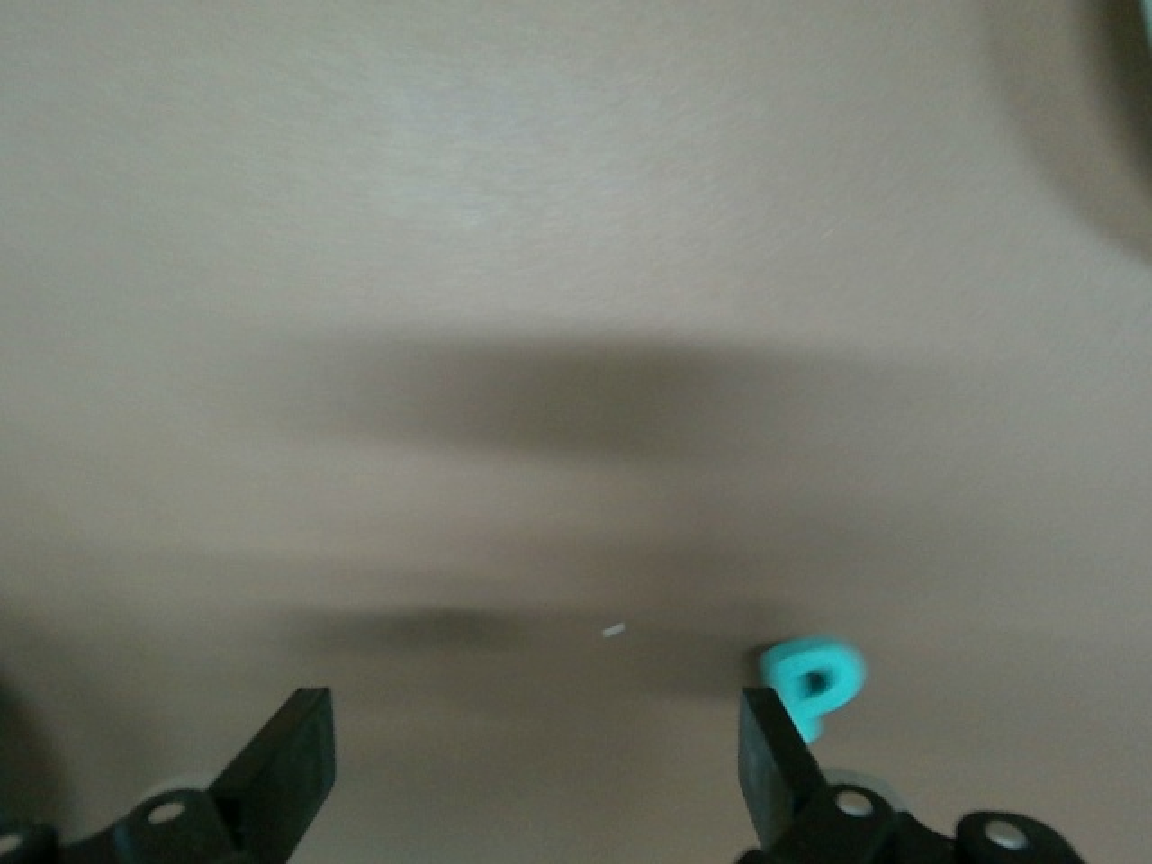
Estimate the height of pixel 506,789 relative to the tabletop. 0.0 centimeters
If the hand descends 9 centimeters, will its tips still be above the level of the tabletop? nope
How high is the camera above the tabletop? 18.9 centimeters
